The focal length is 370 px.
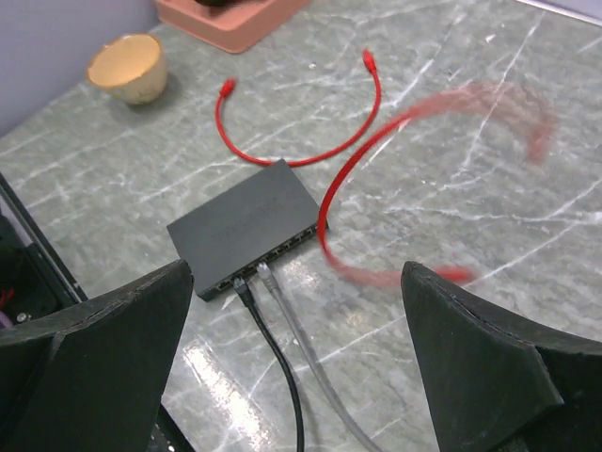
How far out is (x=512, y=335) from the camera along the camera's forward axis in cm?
7.6

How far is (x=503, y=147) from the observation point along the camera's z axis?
1.414 feet

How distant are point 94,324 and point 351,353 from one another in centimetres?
30.1

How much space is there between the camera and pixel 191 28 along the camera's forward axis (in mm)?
630

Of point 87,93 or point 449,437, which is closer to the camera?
point 449,437

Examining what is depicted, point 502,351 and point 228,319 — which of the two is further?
point 228,319

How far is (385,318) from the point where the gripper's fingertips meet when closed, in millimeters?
240

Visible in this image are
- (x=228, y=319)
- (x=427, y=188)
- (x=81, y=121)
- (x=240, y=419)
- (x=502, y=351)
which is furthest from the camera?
(x=81, y=121)

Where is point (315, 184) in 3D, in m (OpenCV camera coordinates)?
(0.009, -0.048, 0.450)

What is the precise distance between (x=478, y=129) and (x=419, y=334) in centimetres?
39.4

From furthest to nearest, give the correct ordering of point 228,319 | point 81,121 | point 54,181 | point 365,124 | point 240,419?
point 81,121 → point 54,181 → point 365,124 → point 228,319 → point 240,419

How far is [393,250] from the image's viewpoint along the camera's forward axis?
39.4 centimetres

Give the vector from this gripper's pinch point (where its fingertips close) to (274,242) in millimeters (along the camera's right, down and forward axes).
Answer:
(-31, 1, 245)

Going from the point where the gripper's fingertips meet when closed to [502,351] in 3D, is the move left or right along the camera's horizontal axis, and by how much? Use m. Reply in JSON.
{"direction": "right", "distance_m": 0.043}

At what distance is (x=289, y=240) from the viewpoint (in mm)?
396

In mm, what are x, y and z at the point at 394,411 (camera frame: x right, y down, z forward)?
(76, 165, 324)

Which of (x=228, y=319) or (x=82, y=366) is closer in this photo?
(x=82, y=366)

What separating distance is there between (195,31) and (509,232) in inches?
22.76

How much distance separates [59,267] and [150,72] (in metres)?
0.289

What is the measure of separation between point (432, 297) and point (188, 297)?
92 mm

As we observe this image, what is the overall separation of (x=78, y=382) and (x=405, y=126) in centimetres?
45.5

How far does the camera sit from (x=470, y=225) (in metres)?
0.393

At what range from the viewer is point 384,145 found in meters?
0.460

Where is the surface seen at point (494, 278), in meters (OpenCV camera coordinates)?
(0.184, 0.053, 0.363)

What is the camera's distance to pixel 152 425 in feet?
0.381

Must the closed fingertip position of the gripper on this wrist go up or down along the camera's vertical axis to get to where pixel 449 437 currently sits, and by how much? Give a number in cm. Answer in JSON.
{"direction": "down", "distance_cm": 4.0}

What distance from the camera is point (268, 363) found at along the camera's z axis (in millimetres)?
361
